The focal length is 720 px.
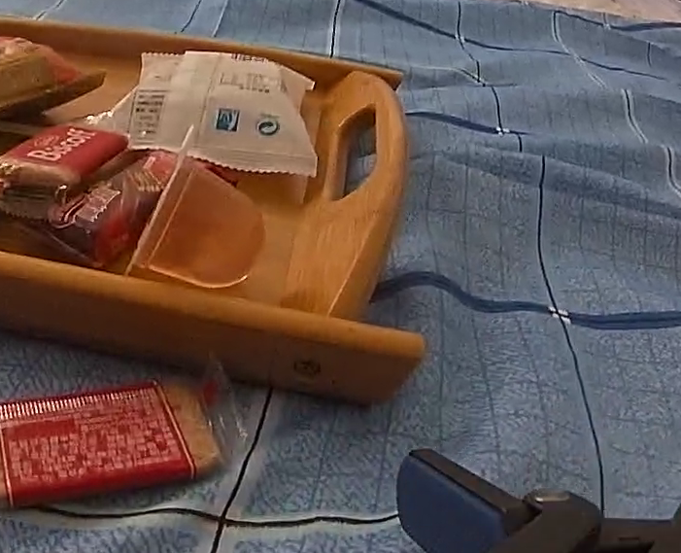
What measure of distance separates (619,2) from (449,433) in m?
0.979

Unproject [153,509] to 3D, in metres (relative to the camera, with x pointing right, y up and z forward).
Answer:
(-0.044, -0.057, 0.165)

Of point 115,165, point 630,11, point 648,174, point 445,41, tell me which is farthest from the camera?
point 630,11

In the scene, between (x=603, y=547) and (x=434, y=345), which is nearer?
(x=603, y=547)

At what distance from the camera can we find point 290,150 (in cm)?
29.6

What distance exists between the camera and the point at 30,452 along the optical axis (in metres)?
0.165

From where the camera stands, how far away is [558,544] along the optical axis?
82 millimetres

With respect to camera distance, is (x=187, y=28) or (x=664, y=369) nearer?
(x=664, y=369)

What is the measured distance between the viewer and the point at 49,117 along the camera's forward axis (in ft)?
1.069

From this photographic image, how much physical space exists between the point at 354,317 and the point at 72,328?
83mm

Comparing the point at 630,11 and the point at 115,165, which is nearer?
the point at 115,165

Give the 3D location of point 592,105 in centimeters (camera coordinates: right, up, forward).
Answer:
(17.6, 11.4, 46.8)

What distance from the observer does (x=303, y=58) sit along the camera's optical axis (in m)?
0.403

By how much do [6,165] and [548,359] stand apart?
198 mm

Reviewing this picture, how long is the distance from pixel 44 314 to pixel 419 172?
0.572 ft

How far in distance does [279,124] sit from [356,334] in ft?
0.439

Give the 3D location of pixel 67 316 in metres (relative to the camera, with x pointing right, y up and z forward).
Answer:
(-0.079, -0.012, 0.200)

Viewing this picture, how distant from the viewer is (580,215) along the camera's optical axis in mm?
324

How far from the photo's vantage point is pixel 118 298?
0.644ft

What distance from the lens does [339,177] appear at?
308 mm

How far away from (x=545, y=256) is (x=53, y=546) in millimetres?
230

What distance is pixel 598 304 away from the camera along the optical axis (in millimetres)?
281

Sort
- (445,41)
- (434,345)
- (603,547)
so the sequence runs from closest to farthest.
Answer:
(603,547) → (434,345) → (445,41)
